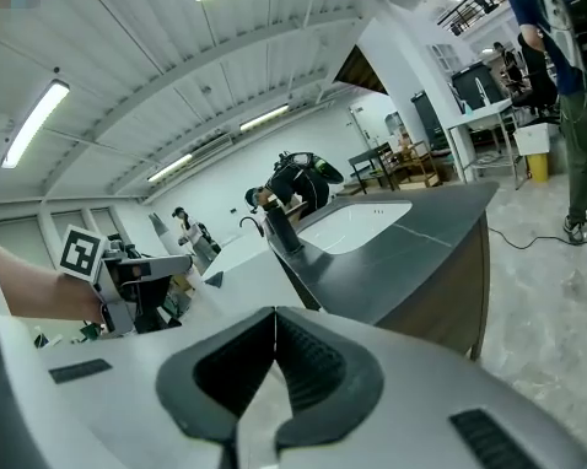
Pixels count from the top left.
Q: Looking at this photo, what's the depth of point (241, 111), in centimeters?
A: 301.0 cm
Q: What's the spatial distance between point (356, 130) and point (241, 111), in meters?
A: 2.851 m
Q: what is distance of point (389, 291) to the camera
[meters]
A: 0.256 m
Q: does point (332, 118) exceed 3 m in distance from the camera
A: yes
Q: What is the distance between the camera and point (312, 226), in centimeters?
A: 82.0 cm
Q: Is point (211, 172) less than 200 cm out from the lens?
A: no
